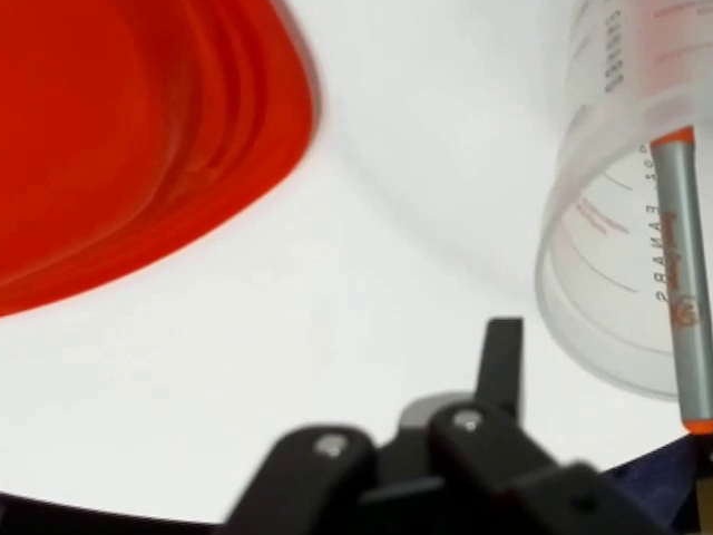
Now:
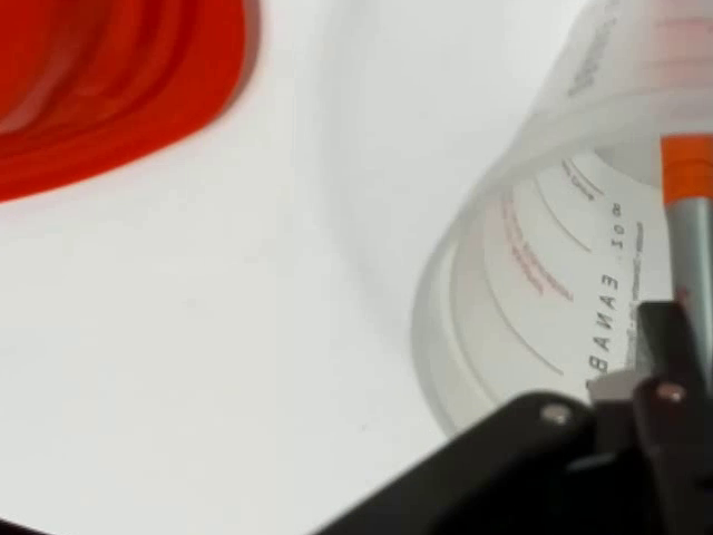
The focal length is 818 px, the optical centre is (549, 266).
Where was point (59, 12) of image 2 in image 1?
[165, 114]
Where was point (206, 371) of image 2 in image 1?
[327, 359]
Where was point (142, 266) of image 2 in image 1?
[259, 290]
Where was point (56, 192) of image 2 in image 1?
[180, 248]
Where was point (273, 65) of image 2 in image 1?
[334, 109]
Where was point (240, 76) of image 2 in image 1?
[311, 125]
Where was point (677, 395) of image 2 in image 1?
on the gripper
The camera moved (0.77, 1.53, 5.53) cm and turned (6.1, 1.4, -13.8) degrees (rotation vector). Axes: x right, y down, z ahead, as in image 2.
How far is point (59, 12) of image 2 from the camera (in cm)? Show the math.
Same point in image 1: (165, 114)
Lens distortion: small
Corrected for the turn = (165, 114) rotated by (-6.1, -1.4, 13.8) degrees = (185, 112)
Shift in x = 185 - 59 = 126 px
Pixels from centre = 185 - 549 = -364 px
Depth = (focal length * move right - pixels from centre * move ahead) / shift = (818 * 0.77 - (-364) * 5.53) / 126 = (629.86 - (-2012.92)) / 126 = 2642.78 / 126 = 21.0 cm
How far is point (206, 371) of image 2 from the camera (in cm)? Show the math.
Same point in image 1: (327, 359)
Lens distortion: small
Corrected for the turn = (327, 359) rotated by (-6.1, -1.4, 13.8) degrees = (275, 389)
Shift in x = 275 - 206 = 69 px
Pixels from centre = 275 - 549 = -274 px
Depth = (focal length * move right - pixels from centre * move ahead) / shift = (818 * 0.77 - (-274) * 5.53) / 69 = (629.86 - (-1515.22)) / 69 = 2145.08 / 69 = 31.1 cm
